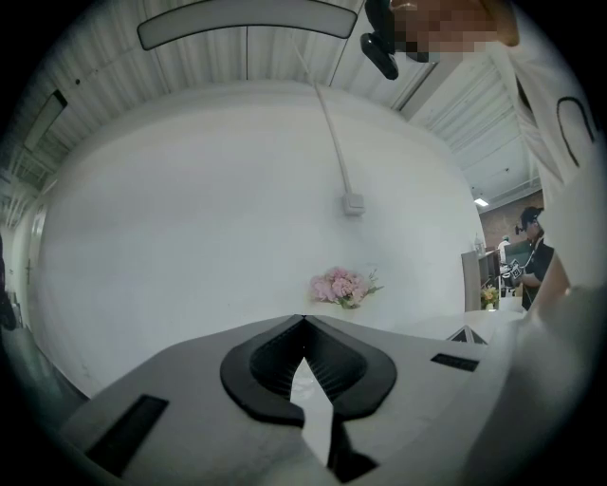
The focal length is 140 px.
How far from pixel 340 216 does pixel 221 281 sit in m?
0.54

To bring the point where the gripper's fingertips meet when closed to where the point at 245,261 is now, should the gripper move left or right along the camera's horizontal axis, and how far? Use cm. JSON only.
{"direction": "left", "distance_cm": 22.0}

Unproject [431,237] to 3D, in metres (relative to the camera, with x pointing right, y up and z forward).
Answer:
(0.790, 0.034, 0.717)

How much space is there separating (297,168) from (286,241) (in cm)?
35.0

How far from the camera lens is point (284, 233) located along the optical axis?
1.782ft

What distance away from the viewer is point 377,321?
1.786ft

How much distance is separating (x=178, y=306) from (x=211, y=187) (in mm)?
491

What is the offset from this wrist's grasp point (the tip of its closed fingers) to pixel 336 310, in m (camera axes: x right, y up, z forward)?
(0.118, -0.210, 0.409)

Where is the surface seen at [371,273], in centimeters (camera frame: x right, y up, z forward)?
(29.3, -13.3, 58.0)

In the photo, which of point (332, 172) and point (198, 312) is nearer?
point (198, 312)

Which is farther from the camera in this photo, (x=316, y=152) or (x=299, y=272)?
(x=316, y=152)

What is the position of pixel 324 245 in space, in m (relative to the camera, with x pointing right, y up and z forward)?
(0.084, -0.009, 0.565)

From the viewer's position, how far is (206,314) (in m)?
0.42

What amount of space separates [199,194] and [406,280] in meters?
1.03

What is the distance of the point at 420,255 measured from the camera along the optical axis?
26.23 inches

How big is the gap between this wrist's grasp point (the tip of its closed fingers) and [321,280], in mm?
288

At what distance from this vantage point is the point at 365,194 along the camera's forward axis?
2.174ft

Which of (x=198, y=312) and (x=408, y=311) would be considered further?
(x=408, y=311)

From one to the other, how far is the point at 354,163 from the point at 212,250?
0.79m

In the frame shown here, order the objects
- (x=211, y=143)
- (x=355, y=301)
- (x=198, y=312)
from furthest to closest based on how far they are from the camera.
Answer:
(x=211, y=143) → (x=198, y=312) → (x=355, y=301)

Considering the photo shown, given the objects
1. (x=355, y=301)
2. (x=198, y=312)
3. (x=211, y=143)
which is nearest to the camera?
(x=355, y=301)

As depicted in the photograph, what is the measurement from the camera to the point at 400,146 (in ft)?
2.80

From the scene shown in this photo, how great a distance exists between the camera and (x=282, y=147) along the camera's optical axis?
2.063 feet

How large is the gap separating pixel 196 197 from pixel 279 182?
14.08 inches

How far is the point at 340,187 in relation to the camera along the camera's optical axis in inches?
25.14

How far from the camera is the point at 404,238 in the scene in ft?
2.17

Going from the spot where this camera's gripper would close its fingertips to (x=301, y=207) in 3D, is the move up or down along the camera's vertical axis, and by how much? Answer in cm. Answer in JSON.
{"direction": "up", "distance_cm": 20.1}
